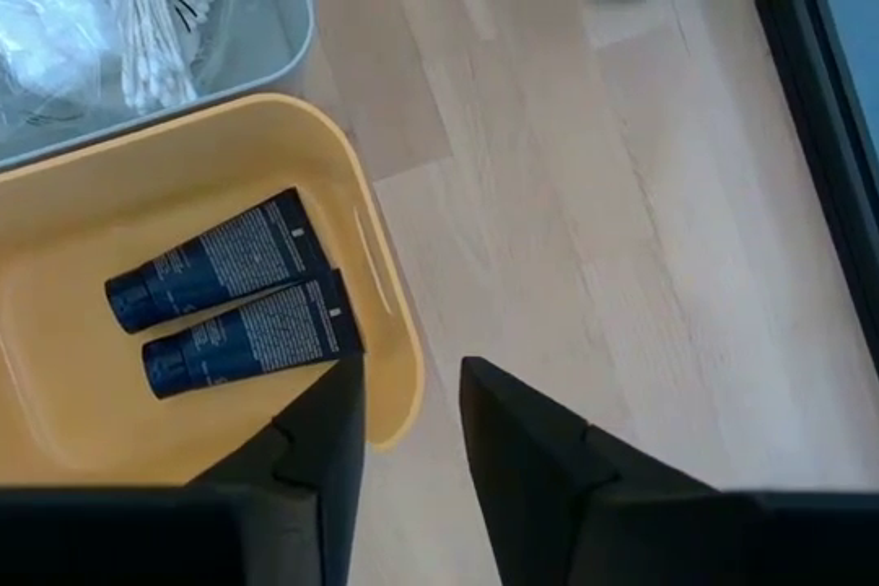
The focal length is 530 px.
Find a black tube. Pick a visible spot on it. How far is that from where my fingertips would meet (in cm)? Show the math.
Where the fingertips would meet: at (420, 381), depth ≈ 10.9 cm
Black tube: at (258, 253), depth ≈ 26.0 cm
Forward = object depth − fingertip depth = 26.0 − 10.9 = 15.1 cm
Right of the fingertips ≈ -6.5 cm
Down from the fingertips ≈ -3.7 cm
Total distance = √(forward² + right² + down²) = √(15.1² + (-6.5)² + (-3.7)²) = 16.9 cm
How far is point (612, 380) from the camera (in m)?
0.291
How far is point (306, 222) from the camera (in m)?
0.271
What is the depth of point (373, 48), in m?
0.279
